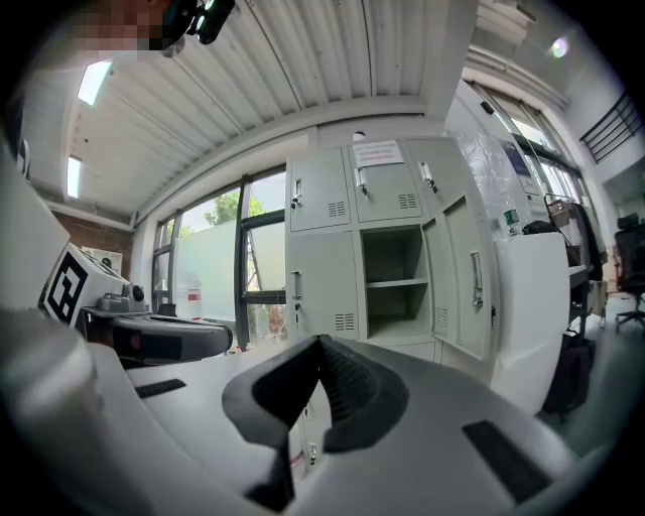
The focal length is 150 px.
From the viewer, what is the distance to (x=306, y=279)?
569mm

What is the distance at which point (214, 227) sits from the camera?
1778 mm

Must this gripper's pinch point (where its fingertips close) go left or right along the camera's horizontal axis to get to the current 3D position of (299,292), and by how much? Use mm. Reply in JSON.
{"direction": "left", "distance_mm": 76}

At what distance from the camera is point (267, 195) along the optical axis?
1.612 m

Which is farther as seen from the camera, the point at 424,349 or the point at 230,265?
the point at 230,265

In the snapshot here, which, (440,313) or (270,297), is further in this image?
(270,297)

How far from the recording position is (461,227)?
1.064 ft

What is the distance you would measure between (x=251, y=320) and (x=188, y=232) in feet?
5.967

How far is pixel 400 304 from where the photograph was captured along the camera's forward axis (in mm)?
845

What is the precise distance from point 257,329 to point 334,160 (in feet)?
5.596

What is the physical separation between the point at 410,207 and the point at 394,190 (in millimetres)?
94

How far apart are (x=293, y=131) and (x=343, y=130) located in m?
0.508

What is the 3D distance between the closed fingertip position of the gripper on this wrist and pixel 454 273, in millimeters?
461

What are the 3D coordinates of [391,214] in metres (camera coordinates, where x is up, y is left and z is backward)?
(0.179, -0.272, -0.552)

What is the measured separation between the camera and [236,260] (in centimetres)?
150.8

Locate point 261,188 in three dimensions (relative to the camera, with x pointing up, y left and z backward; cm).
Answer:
(84.3, 71.8, -164.5)

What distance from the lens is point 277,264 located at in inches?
60.49

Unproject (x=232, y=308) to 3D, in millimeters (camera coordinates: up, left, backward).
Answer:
(-568, 1034, -1567)

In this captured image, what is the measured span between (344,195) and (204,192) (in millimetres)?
2344

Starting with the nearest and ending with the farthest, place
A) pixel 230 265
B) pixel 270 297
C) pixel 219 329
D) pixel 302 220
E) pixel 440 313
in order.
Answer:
pixel 219 329 → pixel 440 313 → pixel 302 220 → pixel 270 297 → pixel 230 265

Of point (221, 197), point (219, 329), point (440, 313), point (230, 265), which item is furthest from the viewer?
point (221, 197)

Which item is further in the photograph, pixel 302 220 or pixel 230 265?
pixel 230 265

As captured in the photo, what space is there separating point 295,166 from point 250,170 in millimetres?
1338

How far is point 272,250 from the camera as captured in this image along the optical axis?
1563 mm

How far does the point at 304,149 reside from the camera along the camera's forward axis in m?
1.415

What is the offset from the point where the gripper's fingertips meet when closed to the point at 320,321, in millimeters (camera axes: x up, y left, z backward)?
(-178, -4, -434)

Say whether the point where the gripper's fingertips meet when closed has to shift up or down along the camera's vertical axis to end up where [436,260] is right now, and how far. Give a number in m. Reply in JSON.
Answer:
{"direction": "up", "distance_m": 0.050}
